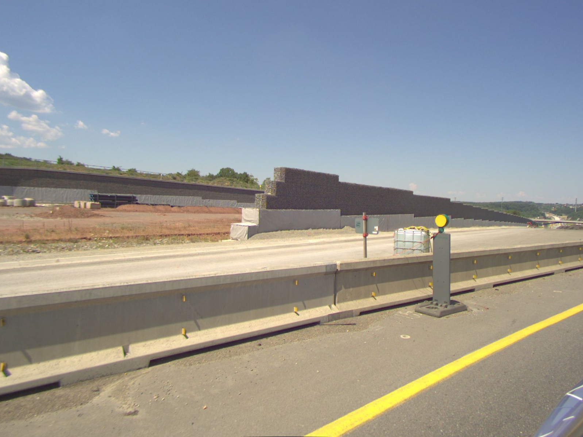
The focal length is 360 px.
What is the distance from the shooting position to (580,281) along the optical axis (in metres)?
8.35

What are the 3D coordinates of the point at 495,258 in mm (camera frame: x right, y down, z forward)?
(4384, 817, 7849)

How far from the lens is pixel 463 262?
713cm

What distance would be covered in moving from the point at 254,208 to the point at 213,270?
14.5 metres

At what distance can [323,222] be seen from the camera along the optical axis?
3029 cm

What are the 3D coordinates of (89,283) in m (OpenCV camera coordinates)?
(-4.34, 1.33, 7.74)

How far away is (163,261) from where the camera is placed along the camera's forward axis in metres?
11.1

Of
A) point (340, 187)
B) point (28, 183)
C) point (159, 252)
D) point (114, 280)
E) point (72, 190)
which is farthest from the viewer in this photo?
point (72, 190)

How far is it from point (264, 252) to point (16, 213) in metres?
30.9

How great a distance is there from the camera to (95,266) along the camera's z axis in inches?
392

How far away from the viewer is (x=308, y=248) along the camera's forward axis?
646 inches

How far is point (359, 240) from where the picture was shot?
70.9ft

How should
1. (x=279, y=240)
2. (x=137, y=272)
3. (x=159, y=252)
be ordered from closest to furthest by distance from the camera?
(x=137, y=272) → (x=159, y=252) → (x=279, y=240)

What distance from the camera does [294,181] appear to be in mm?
27298

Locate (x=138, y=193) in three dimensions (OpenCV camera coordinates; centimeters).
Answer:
(-2609, -416, 6132)

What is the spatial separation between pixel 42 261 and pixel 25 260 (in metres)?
0.40

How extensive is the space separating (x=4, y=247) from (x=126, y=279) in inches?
423

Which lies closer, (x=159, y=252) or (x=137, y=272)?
(x=137, y=272)

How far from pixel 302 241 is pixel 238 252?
262 inches

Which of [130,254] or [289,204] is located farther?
[289,204]

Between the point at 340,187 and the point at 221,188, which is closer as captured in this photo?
the point at 340,187

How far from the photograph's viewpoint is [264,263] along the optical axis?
37.5 ft

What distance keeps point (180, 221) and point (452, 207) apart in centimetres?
4900
